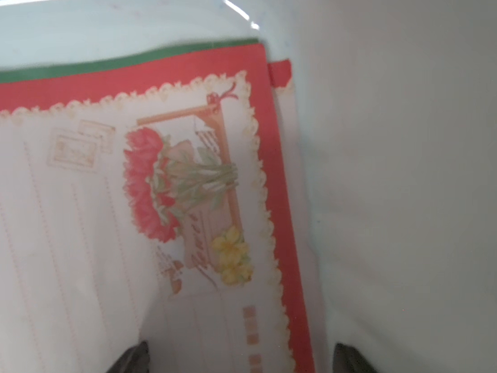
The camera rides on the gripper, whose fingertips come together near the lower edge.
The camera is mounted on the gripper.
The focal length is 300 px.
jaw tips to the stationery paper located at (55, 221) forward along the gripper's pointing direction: 0.011 m.
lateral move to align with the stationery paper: Left 0.055 m.
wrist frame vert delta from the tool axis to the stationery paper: Up 0.042 m.
